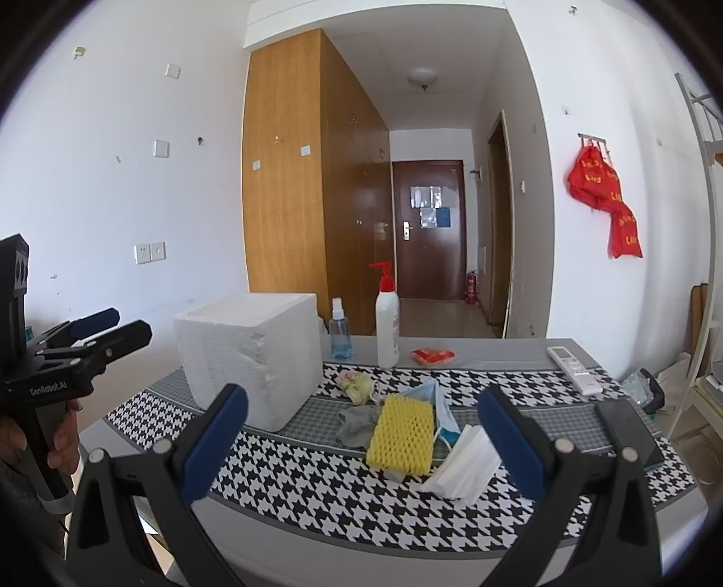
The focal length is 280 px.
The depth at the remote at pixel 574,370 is 39.2 cm.
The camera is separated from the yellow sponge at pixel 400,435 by 29.2 cm.
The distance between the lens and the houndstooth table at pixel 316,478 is 26.7 cm.
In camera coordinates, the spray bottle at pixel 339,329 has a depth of 55.9 cm.
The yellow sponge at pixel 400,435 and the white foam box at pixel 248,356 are 20.4 cm apart.
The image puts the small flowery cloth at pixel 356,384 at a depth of 42.1 cm.
